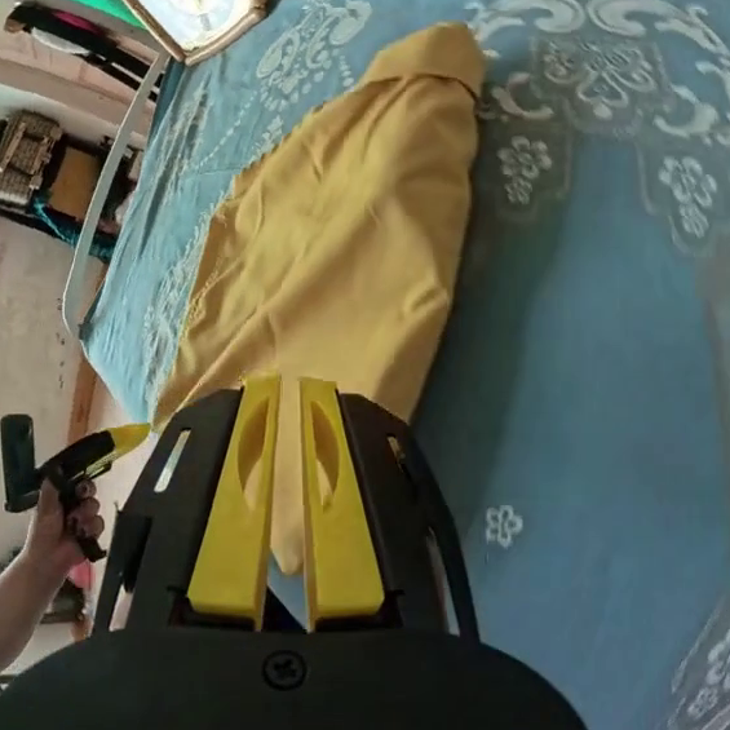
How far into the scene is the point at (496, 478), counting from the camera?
Roughly 22.1 cm.

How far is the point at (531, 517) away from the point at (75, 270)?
Roughly 114.9 cm.

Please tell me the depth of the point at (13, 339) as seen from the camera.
About 210.9 cm from the camera.

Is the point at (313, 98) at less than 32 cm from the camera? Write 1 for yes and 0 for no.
0

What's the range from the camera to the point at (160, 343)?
Around 55.3 cm.

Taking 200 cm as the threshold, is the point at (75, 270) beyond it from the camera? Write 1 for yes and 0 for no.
0

